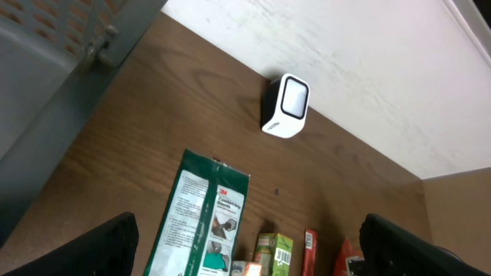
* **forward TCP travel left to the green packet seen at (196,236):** 0.21 m.
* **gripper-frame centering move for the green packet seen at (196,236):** Left by 0.08 m and down by 0.24 m.
